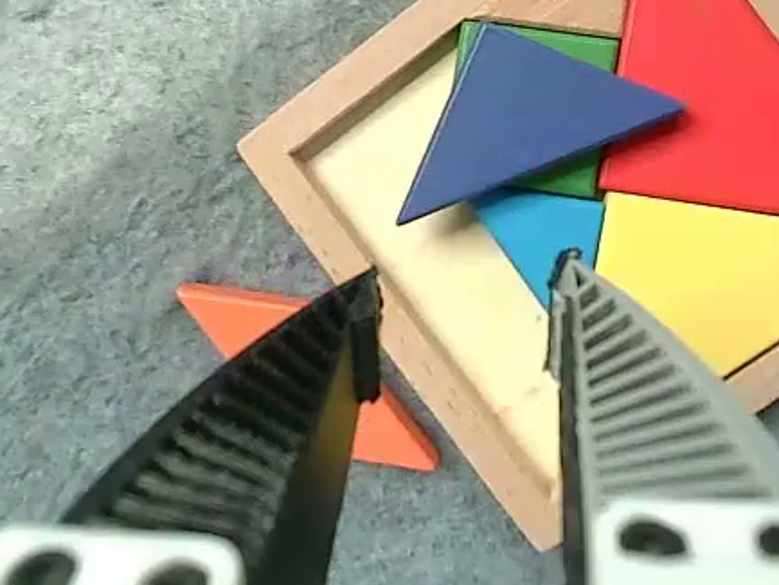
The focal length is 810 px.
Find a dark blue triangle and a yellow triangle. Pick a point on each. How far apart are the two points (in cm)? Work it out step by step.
Dark blue triangle: pixel (528, 107), depth ≈ 17.5 cm
Yellow triangle: pixel (733, 278), depth ≈ 17.7 cm
Gap across the image ≈ 5.8 cm
Depth gap = 17.7 − 17.5 = 0.2 cm
Total distance = √(gap across the image² + depth gap²) = √(5.8² + 0.2²) = 5.8 cm
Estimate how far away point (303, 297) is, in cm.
19.7
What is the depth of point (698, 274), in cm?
17.8
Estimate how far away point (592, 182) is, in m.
0.178
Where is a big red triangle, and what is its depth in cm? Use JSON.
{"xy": [756, 143], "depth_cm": 17.4}
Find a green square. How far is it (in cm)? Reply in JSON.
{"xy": [576, 175], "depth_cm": 17.8}
